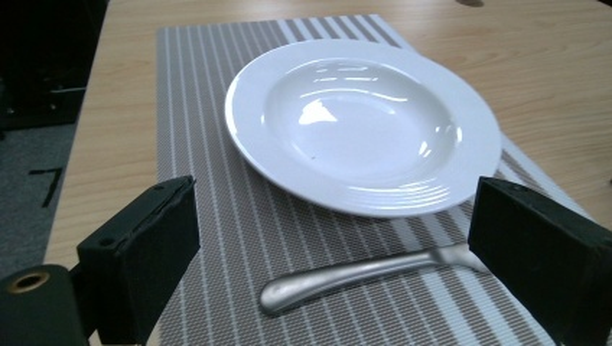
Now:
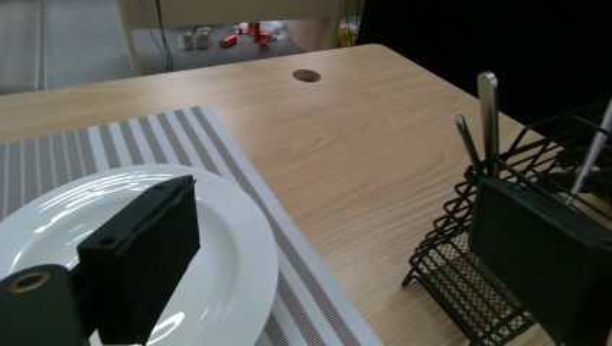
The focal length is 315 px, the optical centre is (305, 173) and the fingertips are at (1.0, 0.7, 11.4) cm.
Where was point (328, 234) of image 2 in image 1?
[518, 129]
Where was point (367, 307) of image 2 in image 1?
[574, 191]
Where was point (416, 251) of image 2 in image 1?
out of view
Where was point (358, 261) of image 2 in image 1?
[556, 155]
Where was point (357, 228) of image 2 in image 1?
[549, 129]
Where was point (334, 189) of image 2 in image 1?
[518, 95]
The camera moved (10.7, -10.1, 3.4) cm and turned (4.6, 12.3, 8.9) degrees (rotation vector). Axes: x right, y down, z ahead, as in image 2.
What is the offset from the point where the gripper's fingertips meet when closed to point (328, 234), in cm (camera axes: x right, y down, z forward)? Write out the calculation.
In image 1: (518, 129)
Lens distortion: small
With the camera's turn undone = (518, 129) rotated by (-4.6, -12.3, -8.9) degrees = (423, 134)
Disparity in y = 134 - 234 = -100 px
Pixels from centre = 134 - 173 = -39 px
Depth = (focal length × move down - pixels from centre × move ahead) / disparity = (315 × (-10.1) - (-39) × 3.4) / (-100) = (-3181.5 - (-132.6)) / (-100) = -3048.9 / (-100) = 30.5 cm
Right of the camera = (x - centre x) × depth / focal length = (328 - 305) × 30.5 / 315 = 2.2 cm
Down from the camera = (y - centre y) × depth / focal length = (234 - 173) × 30.5 / 315 = 5.9 cm
Offset = (right, down, depth) - fingertips = (2.2, 5.9, 30.5) - (1.0, 0.7, 11.4) = (1.2, 5.2, 19.1) cm
Would closing now pinch that exact spot? no
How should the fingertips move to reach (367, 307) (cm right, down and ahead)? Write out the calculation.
In image 1: (574, 191)
Lens distortion: small
With the camera's turn undone = (574, 191) rotated by (-4.6, -12.3, -8.9) degrees = (476, 181)
Disparity in y = 181 - 307 = -126 px
Pixels from centre = 181 - 173 = 8 px
Depth = (focal length × move down - pixels from centre × move ahead) / disparity = (315 × (-10.1) - 8 × 3.4) / (-126) = (-3181.5 - 27.2) / (-126) = -3208.7 / (-126) = 25.5 cm
Right of the camera ≈ 5.0 cm
Down from the camera ≈ 11.0 cm
Offset = (right, down, depth) - fingertips = (5.0, 11.0, 25.5) - (1.0, 0.7, 11.4) = (4.0, 10.3, 14.1) cm
Would closing now pinch that exact spot? no
